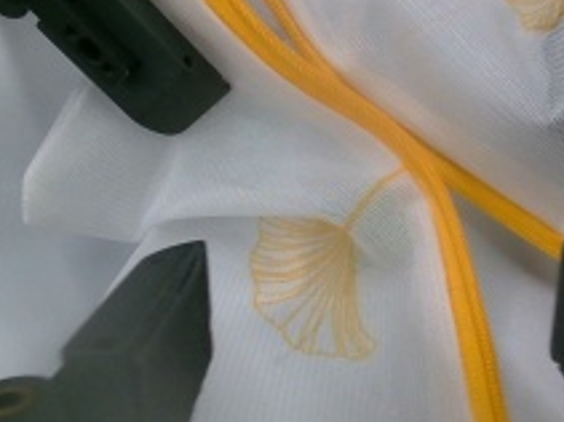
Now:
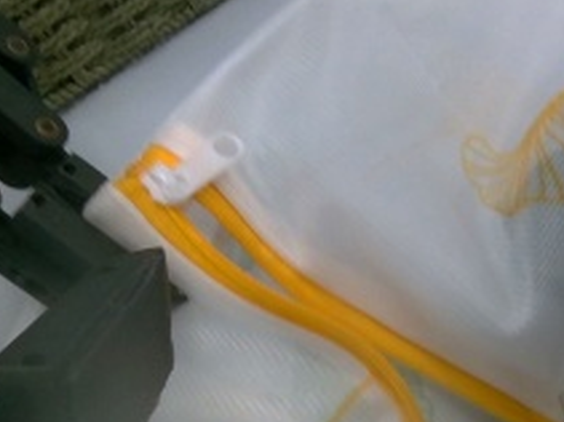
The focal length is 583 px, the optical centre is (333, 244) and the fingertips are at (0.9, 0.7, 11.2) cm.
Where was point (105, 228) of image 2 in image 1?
[158, 2]
